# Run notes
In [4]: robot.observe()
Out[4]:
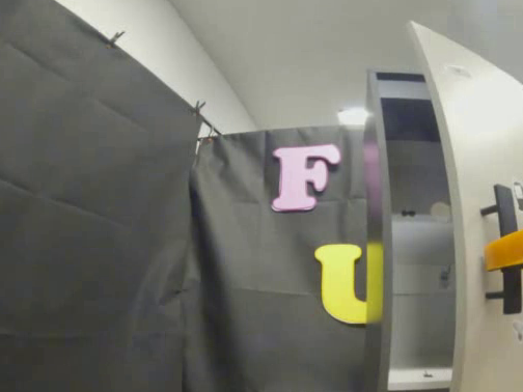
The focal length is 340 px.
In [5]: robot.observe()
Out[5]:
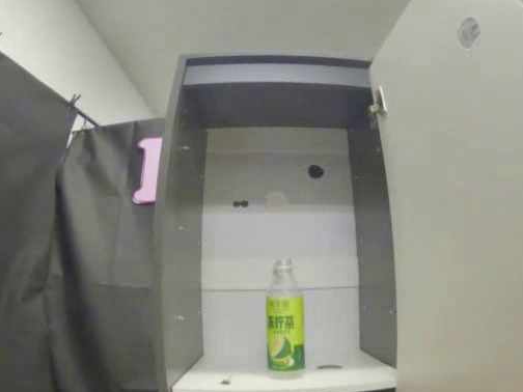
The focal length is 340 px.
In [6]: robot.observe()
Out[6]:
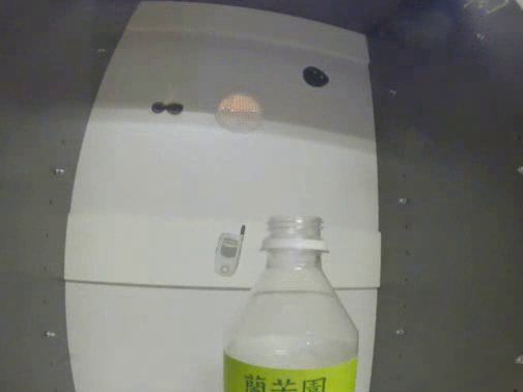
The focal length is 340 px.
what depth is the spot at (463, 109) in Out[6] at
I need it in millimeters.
The distance between the lens and the spot at (463, 109) in Out[6] is 279 millimeters.

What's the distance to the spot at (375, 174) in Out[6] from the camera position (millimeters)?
Measured from the camera, the spot at (375, 174) in Out[6] is 427 millimeters away.

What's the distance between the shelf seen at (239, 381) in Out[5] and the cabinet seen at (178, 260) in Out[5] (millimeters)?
The direct distance between the shelf seen at (239, 381) in Out[5] and the cabinet seen at (178, 260) in Out[5] works out to 261 millimeters.

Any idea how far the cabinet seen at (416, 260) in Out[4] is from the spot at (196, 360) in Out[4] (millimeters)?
The real-world distance between the cabinet seen at (416, 260) in Out[4] and the spot at (196, 360) in Out[4] is approximately 830 millimeters.

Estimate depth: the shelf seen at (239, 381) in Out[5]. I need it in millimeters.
The shelf seen at (239, 381) in Out[5] has a depth from the camera of 463 millimeters.

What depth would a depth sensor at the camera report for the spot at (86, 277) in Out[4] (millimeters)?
The distance between the lens and the spot at (86, 277) in Out[4] is 819 millimeters.

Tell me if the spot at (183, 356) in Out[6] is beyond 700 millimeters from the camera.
nope

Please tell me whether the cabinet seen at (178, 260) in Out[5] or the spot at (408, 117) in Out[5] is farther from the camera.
Ranking the cabinet seen at (178, 260) in Out[5] and the spot at (408, 117) in Out[5] by depth, the farther comes out as the cabinet seen at (178, 260) in Out[5].

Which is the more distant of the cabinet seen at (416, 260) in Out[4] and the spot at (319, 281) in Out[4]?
Out of the cabinet seen at (416, 260) in Out[4] and the spot at (319, 281) in Out[4], the one further from the camera is the spot at (319, 281) in Out[4].

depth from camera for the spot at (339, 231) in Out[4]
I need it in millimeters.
In camera coordinates, the spot at (339, 231) in Out[4] has a depth of 1227 millimeters.

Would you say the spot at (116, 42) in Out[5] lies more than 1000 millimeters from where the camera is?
yep

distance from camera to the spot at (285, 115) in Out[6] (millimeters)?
The z-distance from the camera to the spot at (285, 115) in Out[6] is 415 millimeters.

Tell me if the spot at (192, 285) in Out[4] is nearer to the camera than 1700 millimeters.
yep

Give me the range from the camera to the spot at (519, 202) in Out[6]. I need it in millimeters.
The camera depth at the spot at (519, 202) in Out[6] is 206 millimeters.

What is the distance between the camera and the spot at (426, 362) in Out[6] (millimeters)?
The estimated depth of the spot at (426, 362) in Out[6] from the camera is 270 millimeters.

